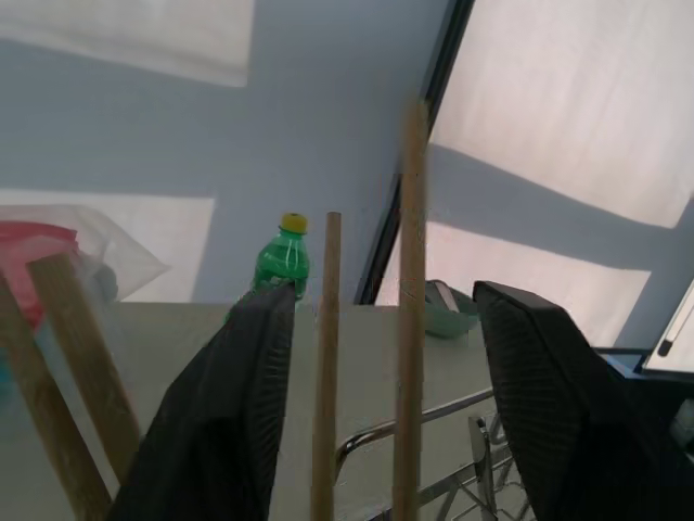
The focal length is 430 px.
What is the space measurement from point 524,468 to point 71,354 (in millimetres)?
103

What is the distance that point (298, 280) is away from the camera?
51.6cm

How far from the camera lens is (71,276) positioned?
0.10m

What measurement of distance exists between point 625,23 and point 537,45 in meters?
0.27

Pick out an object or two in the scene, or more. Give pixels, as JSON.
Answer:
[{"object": "wooden chopsticks", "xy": [410, 315]}]

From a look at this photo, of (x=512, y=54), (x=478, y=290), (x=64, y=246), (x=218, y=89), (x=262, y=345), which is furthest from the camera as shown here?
(x=512, y=54)

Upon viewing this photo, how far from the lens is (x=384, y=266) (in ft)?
3.37

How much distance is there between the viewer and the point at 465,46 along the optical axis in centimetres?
88.4

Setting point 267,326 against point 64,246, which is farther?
point 64,246

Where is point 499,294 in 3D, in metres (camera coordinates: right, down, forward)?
(0.032, 0.007, 0.090)

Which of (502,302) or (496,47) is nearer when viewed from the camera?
(502,302)

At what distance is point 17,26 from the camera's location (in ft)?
1.74

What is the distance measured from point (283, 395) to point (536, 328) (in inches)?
1.87

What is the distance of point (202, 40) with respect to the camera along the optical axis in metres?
0.65

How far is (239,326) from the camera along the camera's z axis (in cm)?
7.5

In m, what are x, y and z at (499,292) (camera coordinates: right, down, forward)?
(0.032, 0.007, 0.091)

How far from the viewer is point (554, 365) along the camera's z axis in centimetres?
6.6

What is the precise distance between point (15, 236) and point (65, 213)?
66mm
